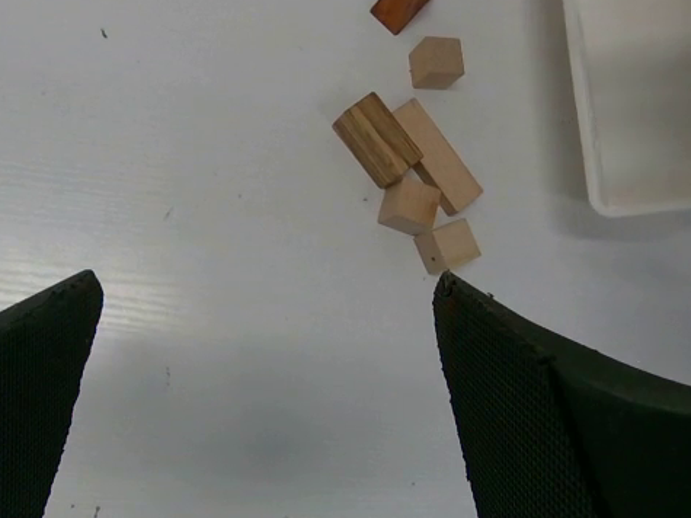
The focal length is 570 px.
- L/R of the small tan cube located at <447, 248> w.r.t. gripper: Right.
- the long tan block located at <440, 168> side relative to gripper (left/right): Right.
